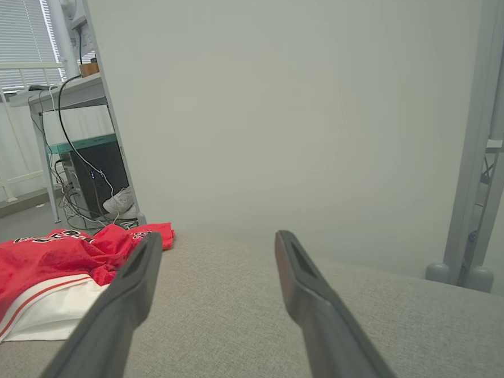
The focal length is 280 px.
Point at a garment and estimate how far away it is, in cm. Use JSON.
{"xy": [4, 286], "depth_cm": 33.9}
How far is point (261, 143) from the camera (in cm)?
68.6
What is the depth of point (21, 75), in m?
2.235
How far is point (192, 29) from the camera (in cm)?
68.4
